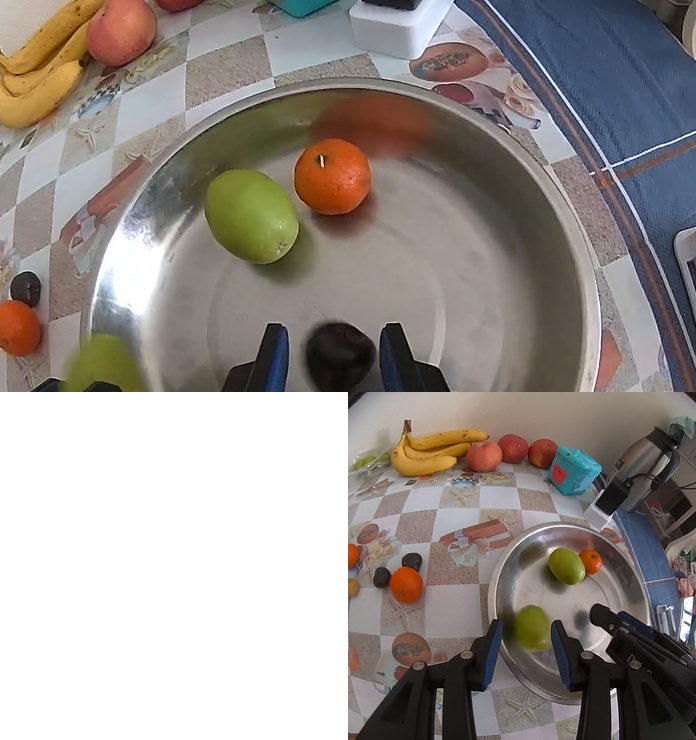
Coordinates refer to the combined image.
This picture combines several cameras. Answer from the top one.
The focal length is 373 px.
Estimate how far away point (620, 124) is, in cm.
17.1
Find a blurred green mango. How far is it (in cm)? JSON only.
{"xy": [106, 368], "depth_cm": 12.1}
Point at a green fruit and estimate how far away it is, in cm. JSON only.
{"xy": [251, 215], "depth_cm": 15.8}
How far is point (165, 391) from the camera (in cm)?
16.5
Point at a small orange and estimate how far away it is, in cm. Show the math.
Pixel: (333, 176)
Opposite edges: (293, 176), (371, 176)
Size in pixels = 371 - 293 = 78 px
Actual size ≈ 3.6 cm
Distance = focal length · actual size / size in pixels = 373 · 3.6 / 78 = 17.2 cm
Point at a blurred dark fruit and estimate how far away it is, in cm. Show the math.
Pixel: (337, 360)
Opposite edges: (306, 337), (364, 380)
Size in pixels = √((364 - 306)² + (380 - 337)²) = 72 px
Actual size ≈ 3.2 cm
Distance = focal length · actual size / size in pixels = 373 · 3.2 / 72 = 16.6 cm
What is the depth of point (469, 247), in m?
0.164
